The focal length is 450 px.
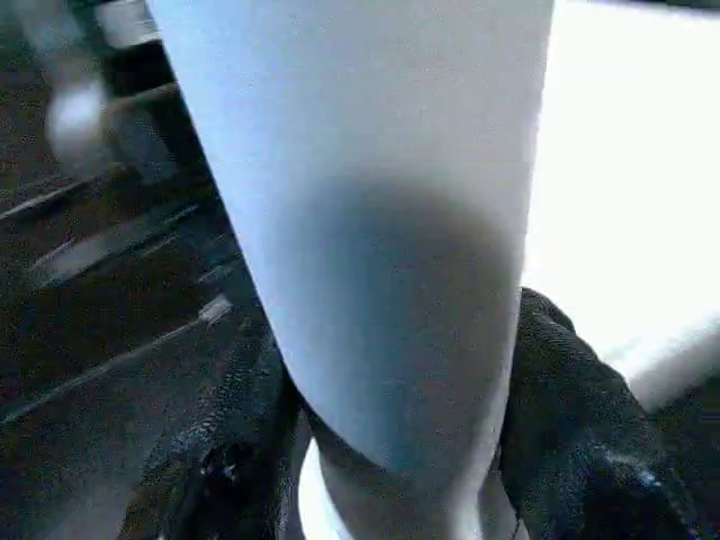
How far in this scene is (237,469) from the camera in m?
0.065

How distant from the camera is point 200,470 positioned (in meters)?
0.061

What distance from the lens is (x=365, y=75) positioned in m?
0.044

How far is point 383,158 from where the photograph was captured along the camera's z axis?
0.161 feet

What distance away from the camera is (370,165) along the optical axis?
0.163 ft

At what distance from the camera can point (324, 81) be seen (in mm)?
44

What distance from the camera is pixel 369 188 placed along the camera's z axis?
5.1 cm

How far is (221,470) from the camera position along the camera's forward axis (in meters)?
0.063
